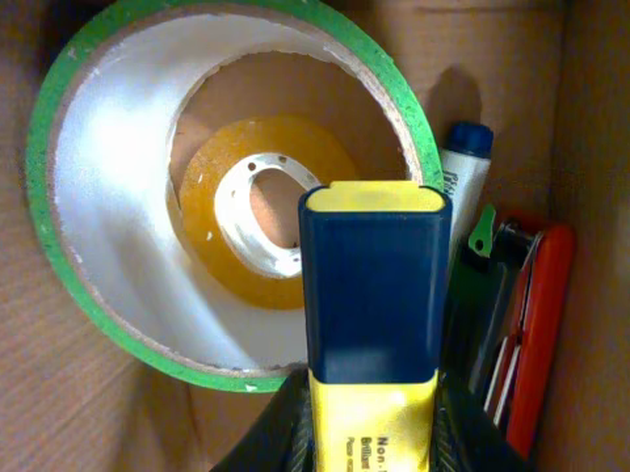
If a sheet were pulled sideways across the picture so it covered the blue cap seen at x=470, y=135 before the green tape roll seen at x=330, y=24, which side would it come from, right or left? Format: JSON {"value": "right"}
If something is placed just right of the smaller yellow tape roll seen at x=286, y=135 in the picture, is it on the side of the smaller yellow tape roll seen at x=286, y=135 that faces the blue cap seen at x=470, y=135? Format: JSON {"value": "yes"}
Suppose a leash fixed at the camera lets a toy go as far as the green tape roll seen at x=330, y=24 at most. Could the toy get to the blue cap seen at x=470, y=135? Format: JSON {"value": "no"}
